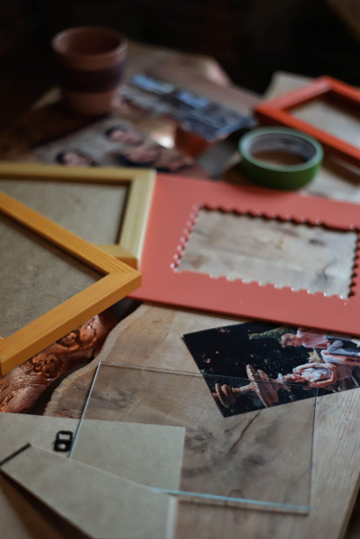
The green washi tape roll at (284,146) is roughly 9.2 cm across.
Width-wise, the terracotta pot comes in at 10.8 cm.
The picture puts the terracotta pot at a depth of 86.7 cm.
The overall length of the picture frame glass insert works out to 19.1 cm.
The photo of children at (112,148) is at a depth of 86.0 cm.
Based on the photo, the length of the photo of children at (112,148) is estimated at 18.3 cm.
